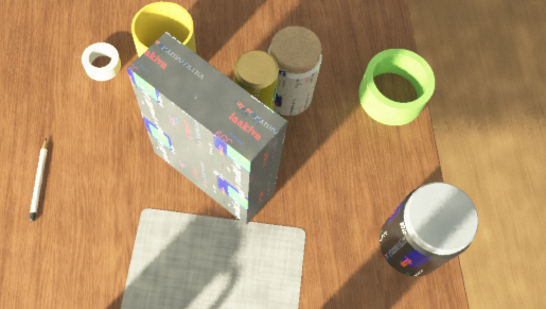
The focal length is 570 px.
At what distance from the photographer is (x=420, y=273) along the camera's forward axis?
27.64 inches

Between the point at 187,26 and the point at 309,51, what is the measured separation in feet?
0.601

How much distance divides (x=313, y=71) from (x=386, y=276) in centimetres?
27.5

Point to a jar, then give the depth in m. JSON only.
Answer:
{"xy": [295, 68], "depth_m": 0.691}

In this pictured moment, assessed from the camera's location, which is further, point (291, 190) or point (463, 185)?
point (463, 185)

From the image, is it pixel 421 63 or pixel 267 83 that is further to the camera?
pixel 421 63

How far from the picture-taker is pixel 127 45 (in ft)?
2.734

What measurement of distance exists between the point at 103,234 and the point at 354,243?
320mm

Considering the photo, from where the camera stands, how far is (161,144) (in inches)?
28.09

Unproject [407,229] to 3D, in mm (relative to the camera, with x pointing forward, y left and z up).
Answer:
(632, -150, -84)

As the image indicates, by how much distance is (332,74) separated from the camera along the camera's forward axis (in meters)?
0.835

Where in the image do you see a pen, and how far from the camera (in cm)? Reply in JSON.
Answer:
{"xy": [38, 183], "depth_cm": 73.7}

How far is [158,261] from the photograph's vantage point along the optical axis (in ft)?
2.338

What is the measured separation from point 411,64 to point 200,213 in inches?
14.19

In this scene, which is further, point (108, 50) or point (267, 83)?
point (108, 50)

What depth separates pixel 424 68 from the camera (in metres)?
0.792

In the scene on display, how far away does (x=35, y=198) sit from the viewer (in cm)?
72.9

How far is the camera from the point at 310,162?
0.778 metres

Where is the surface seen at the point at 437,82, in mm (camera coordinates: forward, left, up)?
(1721, -495, 217)
